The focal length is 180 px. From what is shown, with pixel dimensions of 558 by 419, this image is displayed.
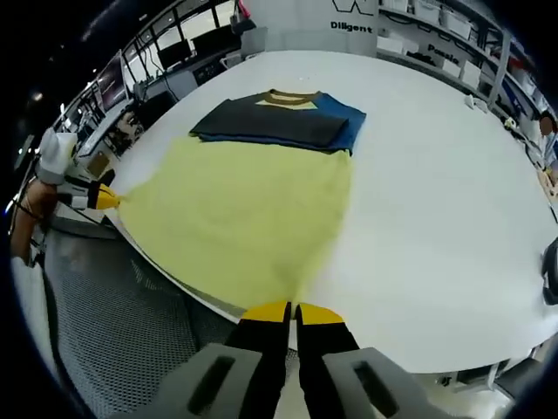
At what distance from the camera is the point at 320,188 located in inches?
8.80

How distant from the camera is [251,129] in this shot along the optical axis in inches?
11.66

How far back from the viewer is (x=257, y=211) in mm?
211

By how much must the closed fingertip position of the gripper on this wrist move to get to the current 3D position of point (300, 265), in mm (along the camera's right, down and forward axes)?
(0, -9, 50)

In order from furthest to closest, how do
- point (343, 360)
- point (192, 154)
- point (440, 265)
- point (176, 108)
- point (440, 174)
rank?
point (176, 108) → point (192, 154) → point (440, 174) → point (440, 265) → point (343, 360)

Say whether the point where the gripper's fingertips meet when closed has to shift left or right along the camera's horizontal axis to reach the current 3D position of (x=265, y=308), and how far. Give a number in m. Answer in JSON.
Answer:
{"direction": "left", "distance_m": 0.025}

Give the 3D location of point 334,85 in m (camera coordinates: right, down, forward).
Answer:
(0.121, -0.356, 0.390)

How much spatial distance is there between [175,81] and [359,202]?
8.263ft

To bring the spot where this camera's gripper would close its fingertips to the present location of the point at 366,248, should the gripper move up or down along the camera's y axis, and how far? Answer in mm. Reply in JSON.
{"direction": "up", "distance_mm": 23}

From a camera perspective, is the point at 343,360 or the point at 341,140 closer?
the point at 343,360

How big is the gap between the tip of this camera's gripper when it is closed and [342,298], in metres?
0.058

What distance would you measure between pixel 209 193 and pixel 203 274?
112mm

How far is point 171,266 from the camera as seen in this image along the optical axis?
0.608ft

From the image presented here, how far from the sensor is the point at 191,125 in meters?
0.369

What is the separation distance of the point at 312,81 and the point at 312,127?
0.901ft

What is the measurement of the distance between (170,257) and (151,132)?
496mm

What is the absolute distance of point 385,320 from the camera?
14.5 centimetres

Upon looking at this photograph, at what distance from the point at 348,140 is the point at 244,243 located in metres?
0.217

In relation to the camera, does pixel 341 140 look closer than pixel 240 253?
No

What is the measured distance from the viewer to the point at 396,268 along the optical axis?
16.9 centimetres

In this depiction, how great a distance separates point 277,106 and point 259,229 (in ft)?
0.917

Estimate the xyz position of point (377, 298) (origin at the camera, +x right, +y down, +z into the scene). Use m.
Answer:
(0.088, 0.080, 0.157)

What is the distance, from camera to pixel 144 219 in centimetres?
22.9

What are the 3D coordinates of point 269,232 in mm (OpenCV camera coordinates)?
(-21, 15, 196)

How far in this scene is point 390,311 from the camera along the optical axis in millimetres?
149

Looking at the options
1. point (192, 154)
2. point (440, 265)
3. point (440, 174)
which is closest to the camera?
point (440, 265)

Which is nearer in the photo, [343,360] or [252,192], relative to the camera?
[343,360]
